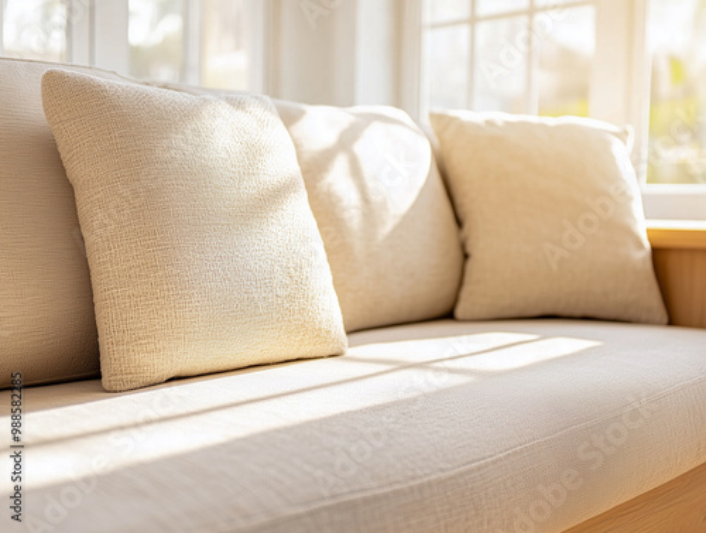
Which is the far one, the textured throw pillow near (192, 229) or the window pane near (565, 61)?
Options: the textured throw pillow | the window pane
the window pane
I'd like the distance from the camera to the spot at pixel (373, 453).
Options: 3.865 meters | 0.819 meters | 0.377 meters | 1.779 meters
1.779 meters
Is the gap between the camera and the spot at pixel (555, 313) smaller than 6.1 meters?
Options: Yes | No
Yes
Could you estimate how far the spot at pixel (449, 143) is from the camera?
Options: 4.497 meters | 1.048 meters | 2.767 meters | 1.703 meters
2.767 meters
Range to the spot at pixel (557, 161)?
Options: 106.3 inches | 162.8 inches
106.3 inches
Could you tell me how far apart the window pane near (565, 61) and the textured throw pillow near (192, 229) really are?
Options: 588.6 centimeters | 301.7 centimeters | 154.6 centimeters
154.6 centimeters
